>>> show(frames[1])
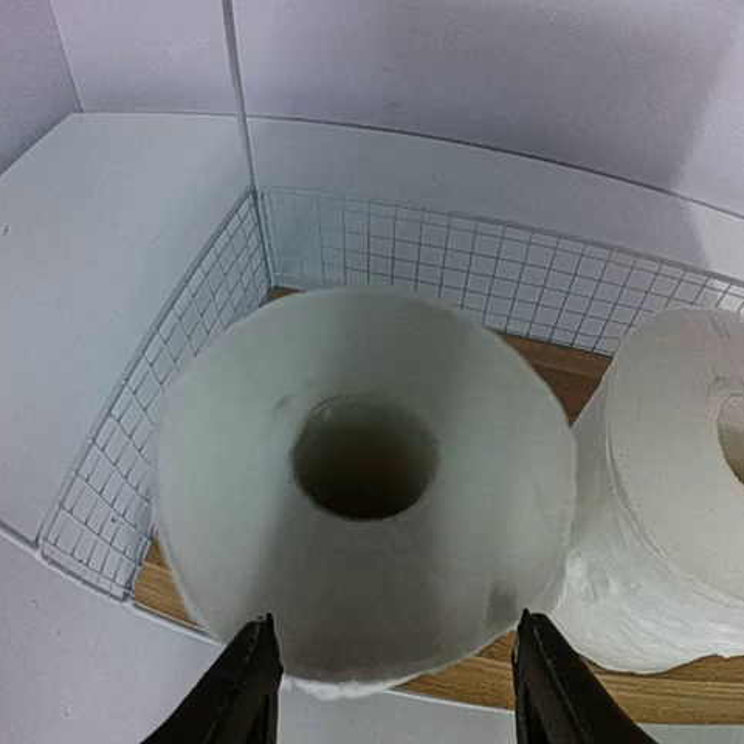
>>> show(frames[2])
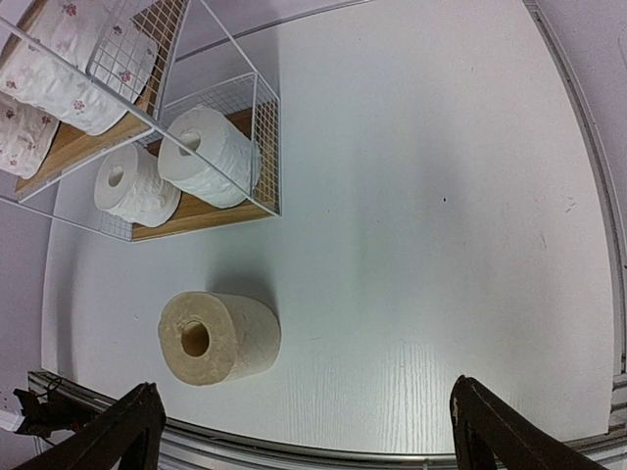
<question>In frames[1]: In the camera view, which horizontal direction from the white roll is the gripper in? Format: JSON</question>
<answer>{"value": "left"}</answer>
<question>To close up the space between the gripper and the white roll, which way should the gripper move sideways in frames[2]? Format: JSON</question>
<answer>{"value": "left"}</answer>
